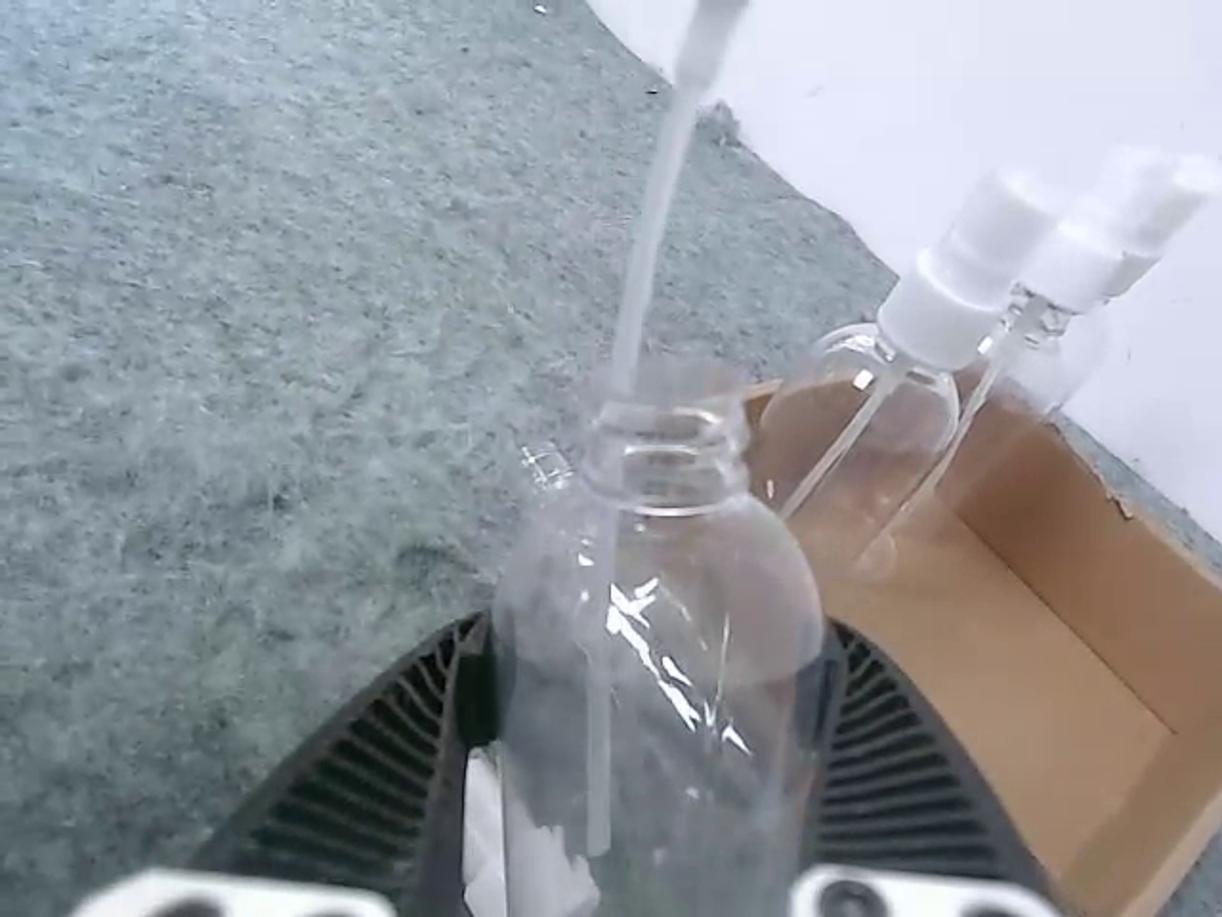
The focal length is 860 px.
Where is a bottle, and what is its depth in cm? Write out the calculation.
Location: (697, 629)
Edges: (493, 639), (823, 639)
Span in pixels = 823 - 493 = 330 px
Real span ≈ 4.8 cm
Distance from the camera = focal length * real span / span in pixels = 860 * 4.8 / 330 = 12.5 cm
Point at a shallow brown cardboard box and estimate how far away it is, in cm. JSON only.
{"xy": [1054, 625], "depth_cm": 34.9}
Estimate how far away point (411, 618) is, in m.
0.242
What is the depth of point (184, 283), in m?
0.297
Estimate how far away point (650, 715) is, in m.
0.116
